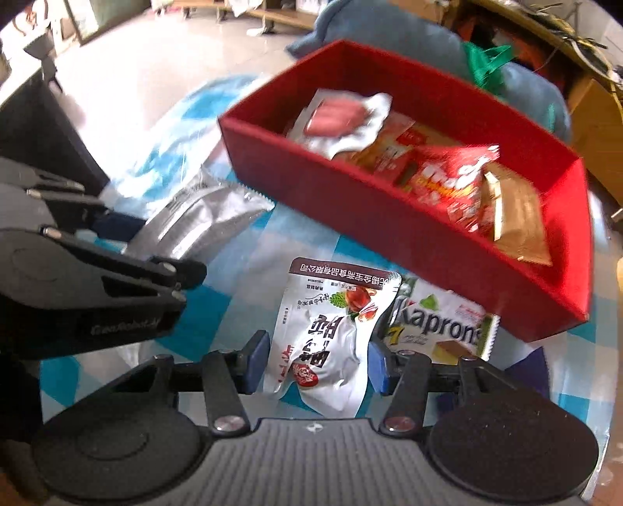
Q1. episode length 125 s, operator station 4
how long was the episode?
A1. The episode was 125 s long.

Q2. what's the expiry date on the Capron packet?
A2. I can't tell, no expiry date is visible on it in the photo.

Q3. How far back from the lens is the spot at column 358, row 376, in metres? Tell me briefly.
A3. Depth: 0.129 meters.

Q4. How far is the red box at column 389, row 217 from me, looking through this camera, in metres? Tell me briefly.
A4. I'd estimate 0.167 meters.

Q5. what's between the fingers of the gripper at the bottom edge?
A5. a white pouch with red fruit on it

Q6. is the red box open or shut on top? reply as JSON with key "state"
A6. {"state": "open"}

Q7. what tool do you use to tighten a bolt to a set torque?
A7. a torque wrench

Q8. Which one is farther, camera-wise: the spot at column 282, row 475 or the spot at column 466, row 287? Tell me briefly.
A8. The spot at column 466, row 287 is further away.

